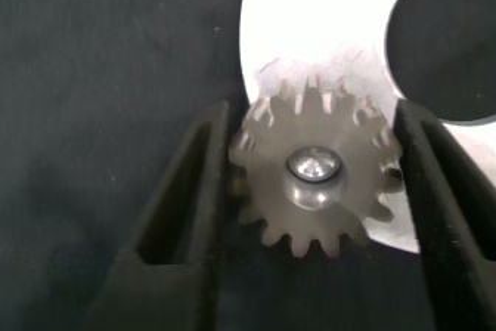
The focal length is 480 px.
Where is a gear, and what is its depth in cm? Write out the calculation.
Pixel: (316, 154)
Edges: (315, 84), (315, 238)
Span in the image = 238 - 84 = 154 px
Real span ≈ 3.6 cm
Distance from the camera = focal length * real span / span in the image = 480 * 3.6 / 154 = 11.2 cm
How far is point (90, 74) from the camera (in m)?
0.161
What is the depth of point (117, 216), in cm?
17.2
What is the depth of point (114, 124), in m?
0.164
